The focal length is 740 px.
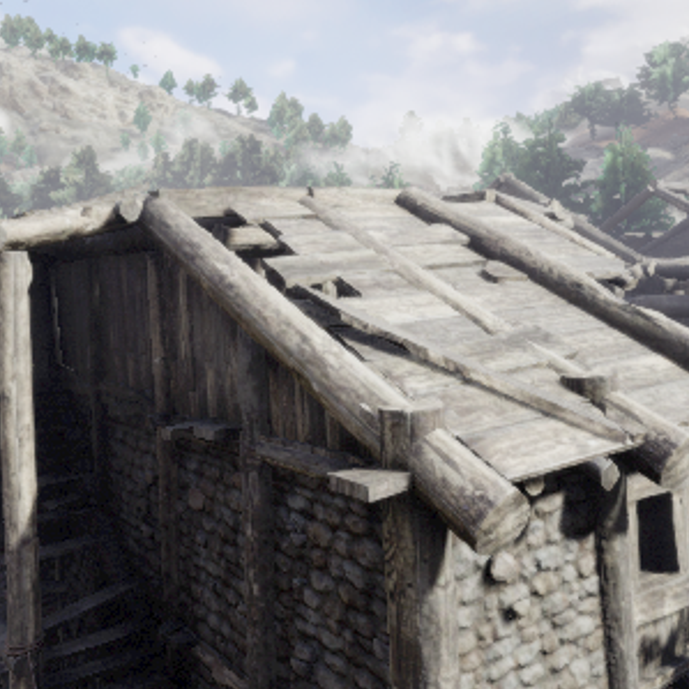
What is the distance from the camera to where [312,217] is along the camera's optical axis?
11061mm

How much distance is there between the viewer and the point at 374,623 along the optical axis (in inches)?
279

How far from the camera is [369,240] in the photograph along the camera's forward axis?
10.5 metres

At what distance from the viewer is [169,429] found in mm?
8766

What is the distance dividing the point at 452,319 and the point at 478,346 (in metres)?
0.77

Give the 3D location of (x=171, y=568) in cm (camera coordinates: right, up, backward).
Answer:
(-244, -311, -1022)

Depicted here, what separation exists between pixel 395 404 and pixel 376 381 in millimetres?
357

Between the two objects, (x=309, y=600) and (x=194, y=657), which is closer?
(x=309, y=600)

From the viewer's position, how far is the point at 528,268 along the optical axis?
36.2 ft

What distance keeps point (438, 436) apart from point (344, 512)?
1483mm

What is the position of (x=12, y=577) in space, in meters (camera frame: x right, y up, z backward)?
(-4.24, -2.97, -9.03)

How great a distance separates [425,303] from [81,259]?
6.46 m

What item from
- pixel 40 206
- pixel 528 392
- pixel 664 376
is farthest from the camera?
pixel 40 206

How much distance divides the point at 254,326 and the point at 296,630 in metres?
3.25

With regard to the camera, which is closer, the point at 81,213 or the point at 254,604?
the point at 254,604

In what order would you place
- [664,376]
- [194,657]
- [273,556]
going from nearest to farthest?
[273,556]
[664,376]
[194,657]

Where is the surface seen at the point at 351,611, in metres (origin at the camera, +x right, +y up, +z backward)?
(0.02, -2.54, -7.33)

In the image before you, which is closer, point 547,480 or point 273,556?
point 547,480

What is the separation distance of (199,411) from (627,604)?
5.18m

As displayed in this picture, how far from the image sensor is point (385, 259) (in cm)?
1020

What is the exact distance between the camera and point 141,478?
1103 centimetres

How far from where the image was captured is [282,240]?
32.7 feet

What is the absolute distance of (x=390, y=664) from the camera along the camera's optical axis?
673 cm
